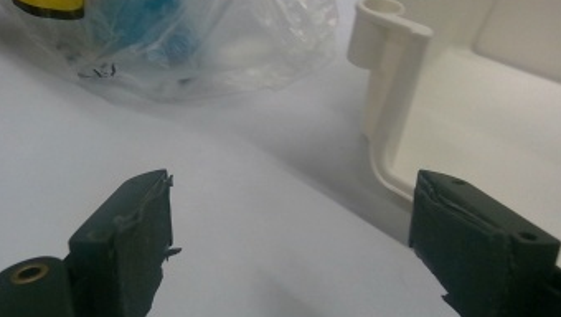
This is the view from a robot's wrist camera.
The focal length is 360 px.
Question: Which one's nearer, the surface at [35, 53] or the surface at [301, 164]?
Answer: Of the surface at [301, 164] and the surface at [35, 53], the one nearer the lens is the surface at [301, 164].

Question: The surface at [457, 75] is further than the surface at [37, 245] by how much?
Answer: Subtracting the depth of the surface at [37, 245] from that of the surface at [457, 75] gives 11.7 cm.

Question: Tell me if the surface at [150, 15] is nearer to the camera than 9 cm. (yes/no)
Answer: no

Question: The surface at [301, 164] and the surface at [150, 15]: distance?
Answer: Taking depth into account, the surface at [301, 164] and the surface at [150, 15] are 12.9 cm apart.

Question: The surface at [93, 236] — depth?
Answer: The surface at [93, 236] has a depth from the camera of 6.4 cm.

